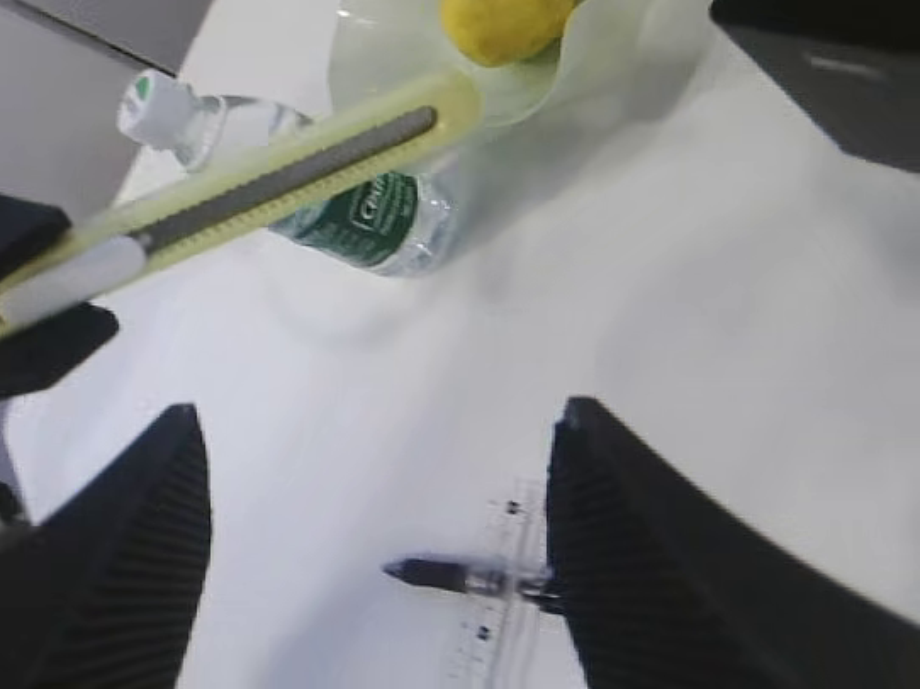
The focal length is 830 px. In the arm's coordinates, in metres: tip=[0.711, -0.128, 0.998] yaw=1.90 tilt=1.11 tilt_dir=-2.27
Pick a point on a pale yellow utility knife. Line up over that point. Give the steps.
Pale yellow utility knife: pixel (260, 187)
Going straight down, the gripper lands at: (870, 541)
Offset right in the image ≈ -0.038 m
Offset up in the image ≈ 0.058 m
Image right, in the arm's axes = (cos(yaw), sin(yaw)) = (cos(1.90), sin(1.90)) = (-0.323, 0.946)
Image up, in the arm's axes = (-sin(yaw), cos(yaw)) = (-0.946, -0.323)
Move = offset right × image right + offset up × image up = -0.038 × (-0.323, 0.946) + 0.058 × (-0.946, -0.323) = (-0.043, -0.055) m
Goal = tip + move = (0.711, -0.128) + (-0.043, -0.055) = (0.668, -0.183) m
Distance to move = √((-0.043)² + (-0.055)²) = 0.070 m
Lined up already (within 0.02 m)? 0.070 ≥ 0.02, so no
